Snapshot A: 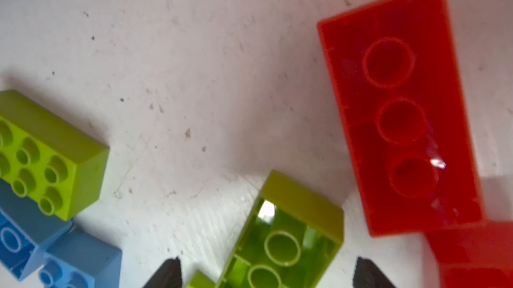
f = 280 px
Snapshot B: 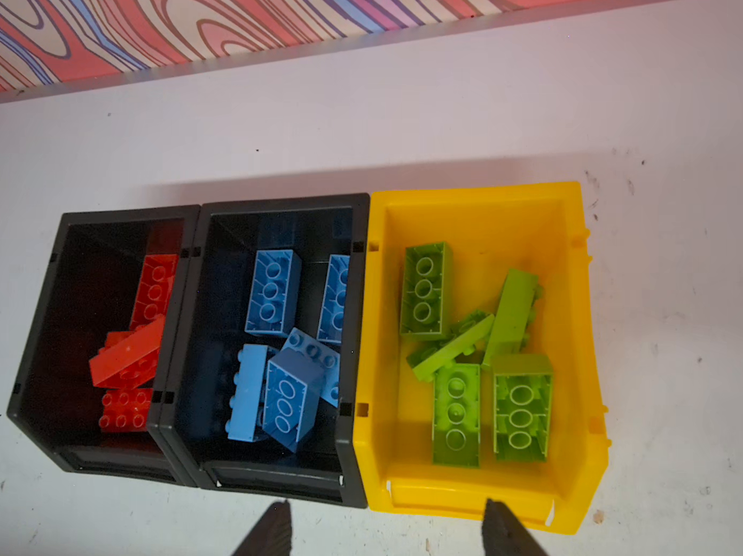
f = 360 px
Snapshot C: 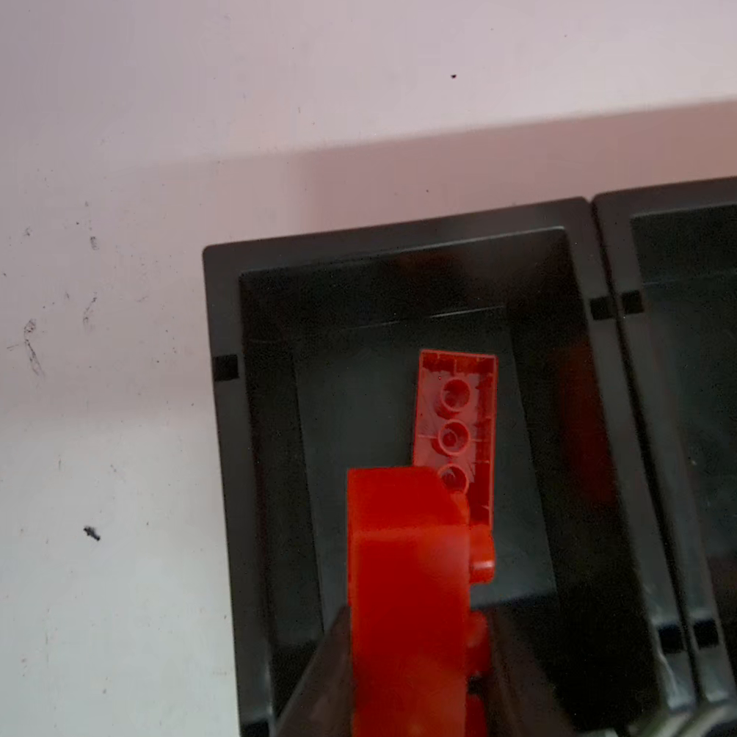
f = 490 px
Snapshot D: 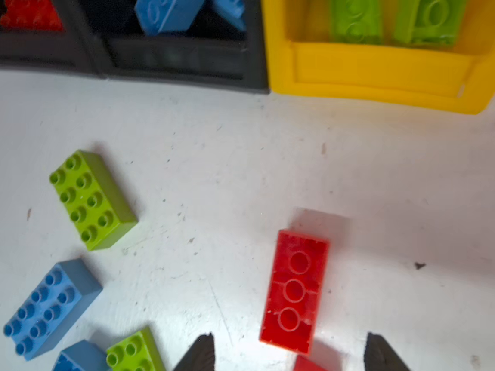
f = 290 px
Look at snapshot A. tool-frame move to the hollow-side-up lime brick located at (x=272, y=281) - Right: 0.004 m, down: 0.014 m and forward: 0.007 m.
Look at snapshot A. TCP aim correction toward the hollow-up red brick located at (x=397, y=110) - Right: 0.038 m and up: 0.052 m.
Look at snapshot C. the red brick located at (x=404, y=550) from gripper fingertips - 0.031 m.
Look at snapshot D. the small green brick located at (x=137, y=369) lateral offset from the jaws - Left: 0.100 m.
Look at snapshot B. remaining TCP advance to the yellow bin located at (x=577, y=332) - 0.097 m.
